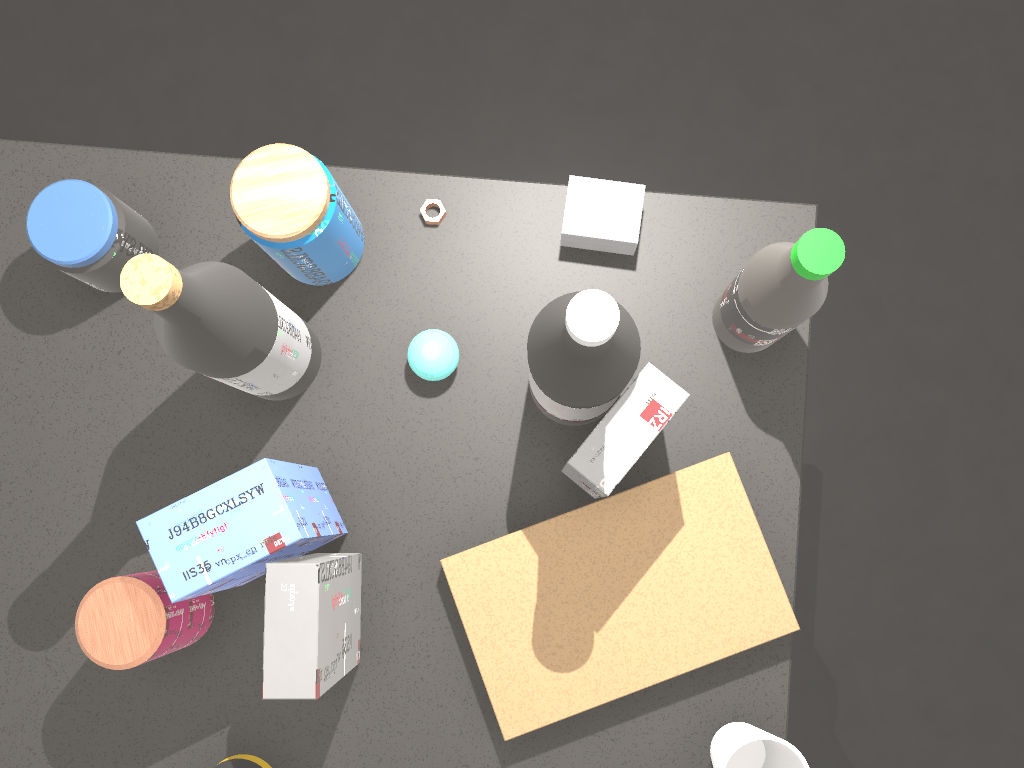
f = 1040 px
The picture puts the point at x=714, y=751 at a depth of 80.8 centimetres.
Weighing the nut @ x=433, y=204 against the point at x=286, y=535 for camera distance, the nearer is the point at x=286, y=535.
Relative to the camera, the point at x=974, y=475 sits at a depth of 167.9 centimetres.
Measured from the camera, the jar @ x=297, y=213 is 74.9 centimetres away.
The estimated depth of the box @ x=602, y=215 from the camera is 85.5 centimetres.
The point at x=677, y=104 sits 176.4 centimetres from the camera.
